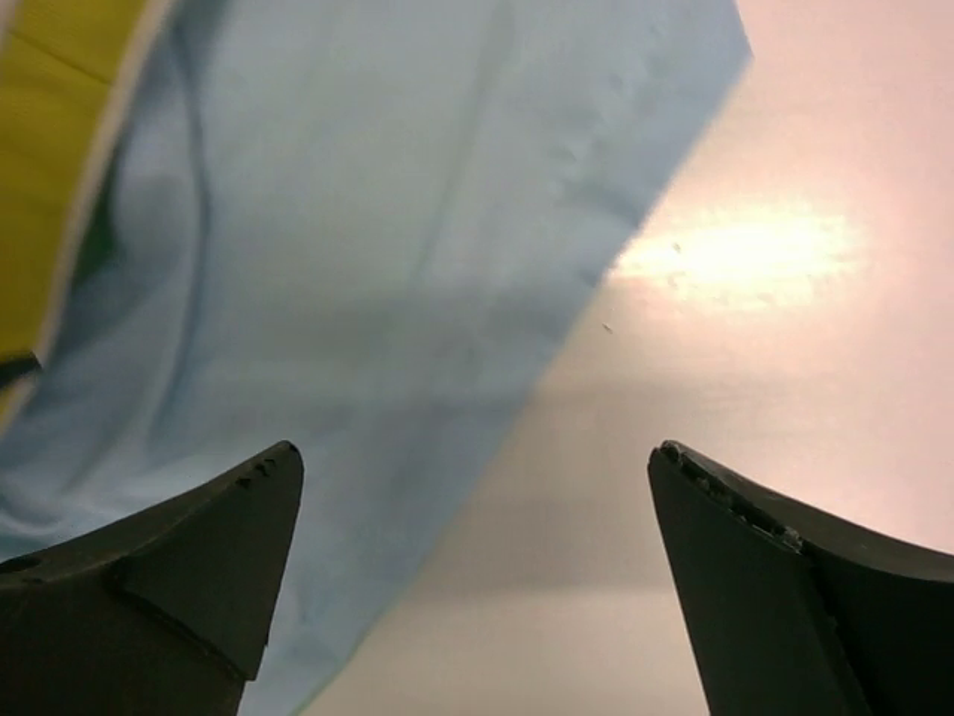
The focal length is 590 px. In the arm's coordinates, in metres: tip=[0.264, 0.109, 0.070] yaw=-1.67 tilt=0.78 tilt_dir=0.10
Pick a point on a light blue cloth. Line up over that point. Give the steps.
Light blue cloth: pixel (376, 197)
Going straight down, the gripper lands at: (520, 404)
Error right in the picture ≈ -0.057 m
Error up in the picture ≈ 0.083 m
Picture right, in the arm's axes = (cos(yaw), sin(yaw)) = (cos(-1.67), sin(-1.67)) = (-0.099, -0.995)
Picture up, in the arm's axes = (-sin(yaw), cos(yaw)) = (0.995, -0.099)
Move = error right × picture right + error up × picture up = -0.057 × (-0.099, -0.995) + 0.083 × (0.995, -0.099) = (0.088, 0.048) m
Target = tip + move = (0.264, 0.109) + (0.088, 0.048) = (0.352, 0.157) m
Length of the move = √(0.088² + 0.048²) = 0.100 m
Lined up to begin with (within 0.02 m)? 0.100 ≥ 0.02, so no
